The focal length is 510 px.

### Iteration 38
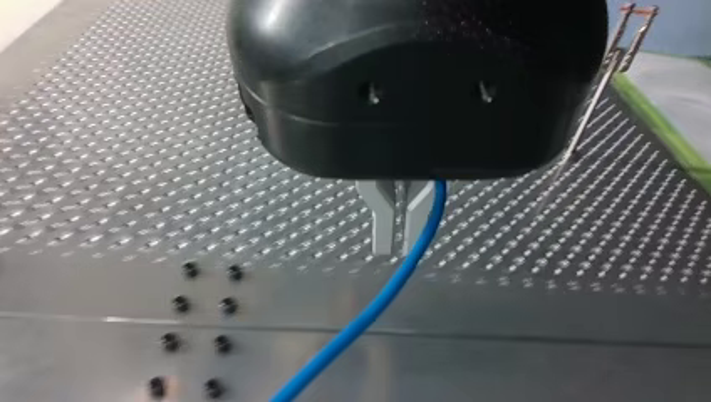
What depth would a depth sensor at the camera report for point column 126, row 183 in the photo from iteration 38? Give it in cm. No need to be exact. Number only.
42
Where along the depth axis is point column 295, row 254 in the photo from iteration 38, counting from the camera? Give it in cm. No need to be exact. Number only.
39

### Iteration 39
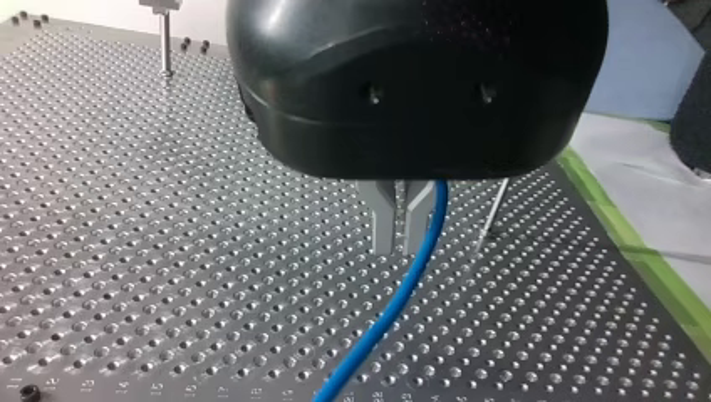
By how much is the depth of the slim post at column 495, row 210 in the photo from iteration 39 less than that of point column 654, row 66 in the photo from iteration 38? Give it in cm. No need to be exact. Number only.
40
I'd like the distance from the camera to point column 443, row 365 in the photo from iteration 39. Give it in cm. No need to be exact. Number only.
37
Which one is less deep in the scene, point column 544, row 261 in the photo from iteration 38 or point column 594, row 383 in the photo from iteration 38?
point column 594, row 383 in the photo from iteration 38
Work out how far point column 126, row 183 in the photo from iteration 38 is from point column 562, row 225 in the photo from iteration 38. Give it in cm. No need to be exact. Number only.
39
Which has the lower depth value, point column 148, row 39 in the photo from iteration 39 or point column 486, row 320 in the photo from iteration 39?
point column 486, row 320 in the photo from iteration 39
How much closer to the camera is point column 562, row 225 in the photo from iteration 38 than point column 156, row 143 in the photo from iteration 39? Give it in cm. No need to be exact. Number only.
8
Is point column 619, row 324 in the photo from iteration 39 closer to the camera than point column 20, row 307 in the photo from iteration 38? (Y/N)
N
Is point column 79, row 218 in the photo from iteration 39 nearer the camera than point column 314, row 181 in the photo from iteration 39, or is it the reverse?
point column 79, row 218 in the photo from iteration 39
